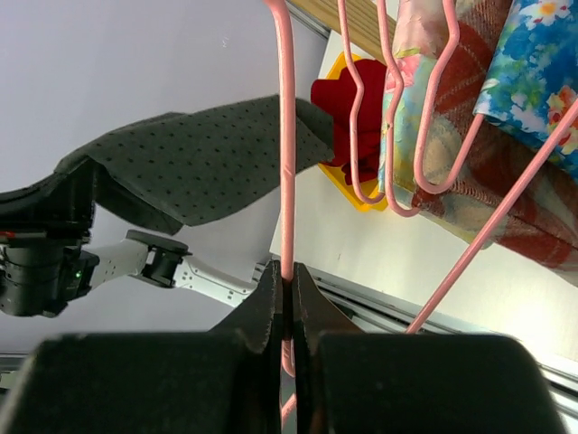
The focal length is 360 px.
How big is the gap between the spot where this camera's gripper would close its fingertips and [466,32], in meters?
0.182

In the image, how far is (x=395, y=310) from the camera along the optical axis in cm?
62.7

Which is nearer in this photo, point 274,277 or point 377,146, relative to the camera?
point 274,277

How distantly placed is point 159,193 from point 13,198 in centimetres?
15.3

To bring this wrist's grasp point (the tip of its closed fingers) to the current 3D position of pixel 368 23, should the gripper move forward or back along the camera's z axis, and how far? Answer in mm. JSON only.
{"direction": "forward", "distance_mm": 215}

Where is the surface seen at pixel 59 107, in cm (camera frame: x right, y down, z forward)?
(-48.3, -23.5, 72.4)

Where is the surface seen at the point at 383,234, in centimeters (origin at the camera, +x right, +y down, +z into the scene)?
(17.6, 2.7, 68.7)

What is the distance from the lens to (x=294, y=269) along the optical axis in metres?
0.126

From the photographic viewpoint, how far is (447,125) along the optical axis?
0.211m

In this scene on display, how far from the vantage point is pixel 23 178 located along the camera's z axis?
706 millimetres

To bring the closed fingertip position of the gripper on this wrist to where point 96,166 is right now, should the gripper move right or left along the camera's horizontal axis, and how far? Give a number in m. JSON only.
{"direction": "left", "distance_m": 0.229}

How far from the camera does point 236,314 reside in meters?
0.087

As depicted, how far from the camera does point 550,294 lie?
0.446 meters

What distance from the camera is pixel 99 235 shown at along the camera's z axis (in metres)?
0.798

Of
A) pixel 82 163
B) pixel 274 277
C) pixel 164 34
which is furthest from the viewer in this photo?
pixel 164 34

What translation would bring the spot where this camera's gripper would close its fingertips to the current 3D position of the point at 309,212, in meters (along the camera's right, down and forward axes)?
(0.044, -0.039, 0.745)

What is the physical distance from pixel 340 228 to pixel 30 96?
2.259ft

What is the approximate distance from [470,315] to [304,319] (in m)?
0.520

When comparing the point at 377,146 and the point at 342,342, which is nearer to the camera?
the point at 342,342

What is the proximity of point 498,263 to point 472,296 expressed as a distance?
61 millimetres

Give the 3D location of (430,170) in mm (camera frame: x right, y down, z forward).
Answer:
(83, -30, 212)

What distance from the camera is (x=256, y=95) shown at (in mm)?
971

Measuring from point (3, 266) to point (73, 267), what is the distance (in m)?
0.078

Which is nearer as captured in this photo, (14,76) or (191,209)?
(191,209)

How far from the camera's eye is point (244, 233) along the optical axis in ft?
3.303

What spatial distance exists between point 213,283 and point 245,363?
67.8 cm

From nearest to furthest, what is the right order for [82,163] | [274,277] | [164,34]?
[274,277]
[82,163]
[164,34]
